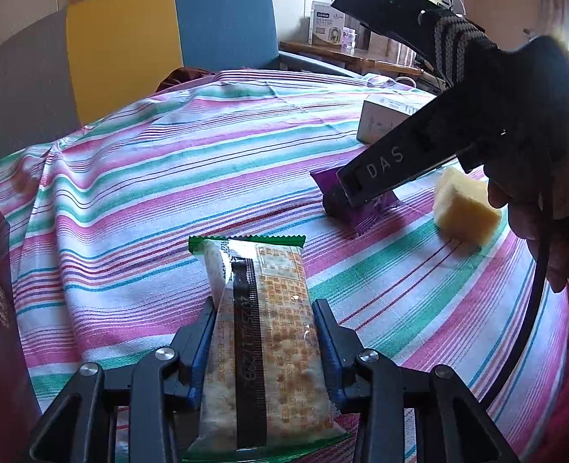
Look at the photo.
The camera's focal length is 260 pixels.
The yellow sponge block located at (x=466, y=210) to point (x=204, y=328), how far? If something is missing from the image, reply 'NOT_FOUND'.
19.2 cm
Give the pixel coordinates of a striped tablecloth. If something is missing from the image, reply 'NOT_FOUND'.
(x=140, y=202)
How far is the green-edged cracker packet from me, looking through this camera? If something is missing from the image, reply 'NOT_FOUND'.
9.4 cm
